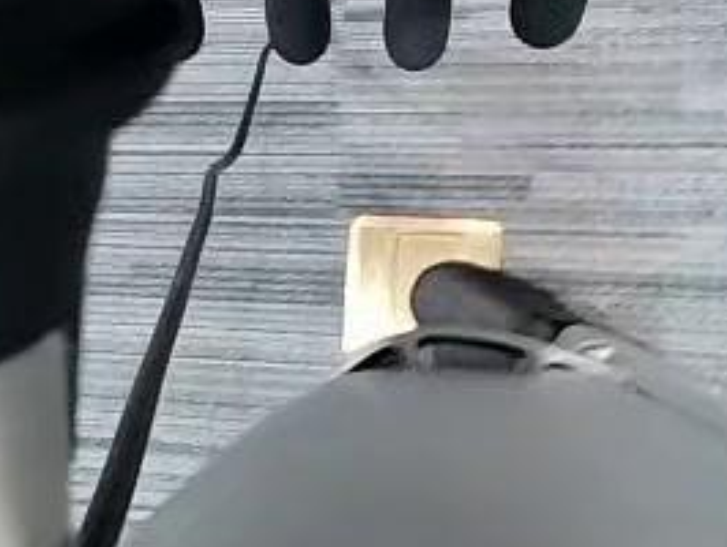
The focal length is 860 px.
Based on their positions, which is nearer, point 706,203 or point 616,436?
point 616,436

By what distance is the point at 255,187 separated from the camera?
0.615 meters

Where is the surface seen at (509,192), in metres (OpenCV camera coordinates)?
(0.100, -0.056, 0.594)

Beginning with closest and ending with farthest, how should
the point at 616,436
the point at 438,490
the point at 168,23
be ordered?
1. the point at 168,23
2. the point at 438,490
3. the point at 616,436

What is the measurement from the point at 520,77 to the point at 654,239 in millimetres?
141

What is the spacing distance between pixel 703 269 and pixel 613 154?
0.097 meters

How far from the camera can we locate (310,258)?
612 mm

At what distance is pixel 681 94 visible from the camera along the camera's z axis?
1.891ft

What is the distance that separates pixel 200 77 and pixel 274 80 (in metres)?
0.055

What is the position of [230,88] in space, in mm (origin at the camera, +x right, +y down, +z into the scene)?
(-95, -132, 612)

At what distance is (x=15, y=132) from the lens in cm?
5.9

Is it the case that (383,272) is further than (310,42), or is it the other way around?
(383,272)

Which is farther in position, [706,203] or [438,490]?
[706,203]

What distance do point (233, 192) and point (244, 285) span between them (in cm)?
6.8

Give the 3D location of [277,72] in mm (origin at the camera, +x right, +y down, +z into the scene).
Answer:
(-61, -142, 606)

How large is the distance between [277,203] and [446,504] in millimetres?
491

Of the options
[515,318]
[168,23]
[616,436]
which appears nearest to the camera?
[168,23]

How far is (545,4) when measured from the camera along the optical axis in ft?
0.567

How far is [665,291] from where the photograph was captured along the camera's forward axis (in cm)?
58.6

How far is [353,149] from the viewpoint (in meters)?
0.603

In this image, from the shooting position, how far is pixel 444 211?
23.57 inches

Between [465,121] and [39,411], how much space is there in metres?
0.541

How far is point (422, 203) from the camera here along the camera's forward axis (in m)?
0.599
